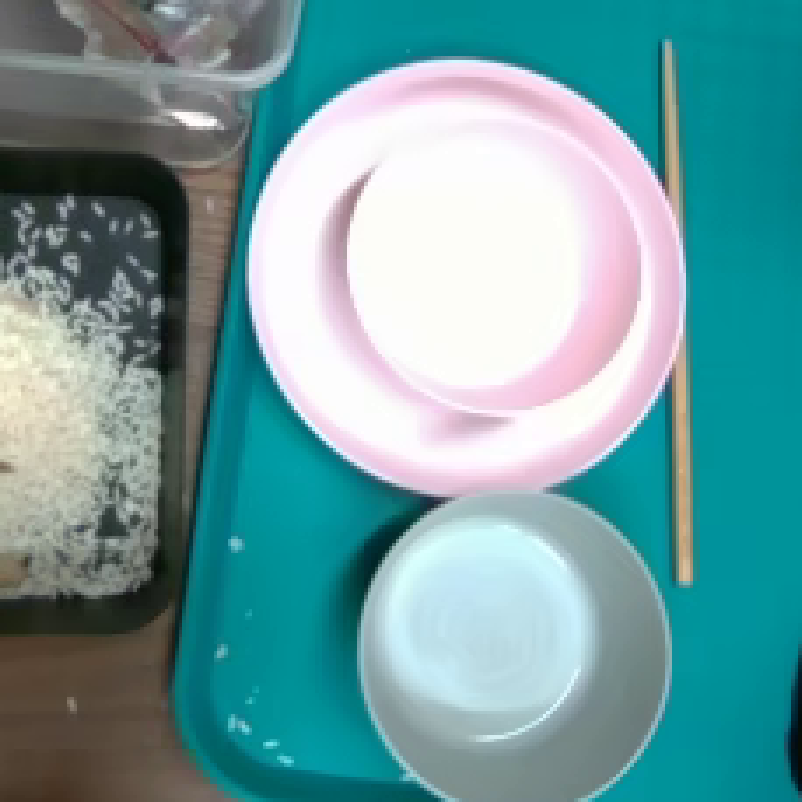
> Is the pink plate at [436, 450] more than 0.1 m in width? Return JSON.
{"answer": true}
